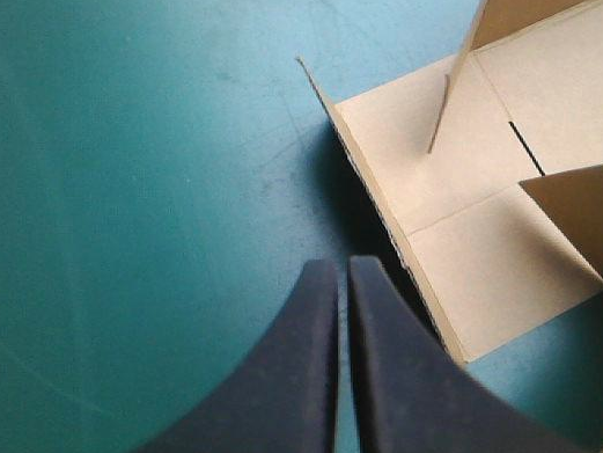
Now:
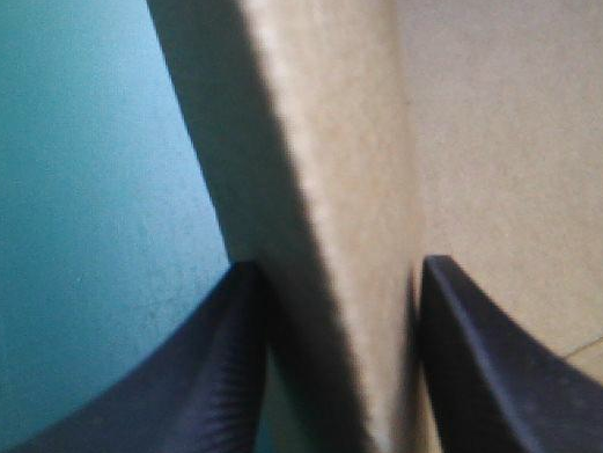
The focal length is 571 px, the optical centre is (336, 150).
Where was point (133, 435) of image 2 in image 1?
on the gripper
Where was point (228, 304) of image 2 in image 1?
on the gripper
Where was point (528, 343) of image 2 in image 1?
on the gripper
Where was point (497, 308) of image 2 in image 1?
on the gripper
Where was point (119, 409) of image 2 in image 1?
on the gripper
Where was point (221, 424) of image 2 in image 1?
on the gripper
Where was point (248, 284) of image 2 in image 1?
on the gripper
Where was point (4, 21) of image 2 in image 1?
out of view
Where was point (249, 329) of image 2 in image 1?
on the gripper
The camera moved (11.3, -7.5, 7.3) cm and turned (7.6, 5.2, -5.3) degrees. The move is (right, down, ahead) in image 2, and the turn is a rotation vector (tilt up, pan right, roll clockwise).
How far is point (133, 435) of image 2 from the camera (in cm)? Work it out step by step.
Same point in image 1: it moves with the camera, so can't triangulate
Depth ≈ 6.3 cm
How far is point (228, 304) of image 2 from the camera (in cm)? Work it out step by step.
Same point in image 1: it moves with the camera, so can't triangulate
Depth ≈ 9.6 cm
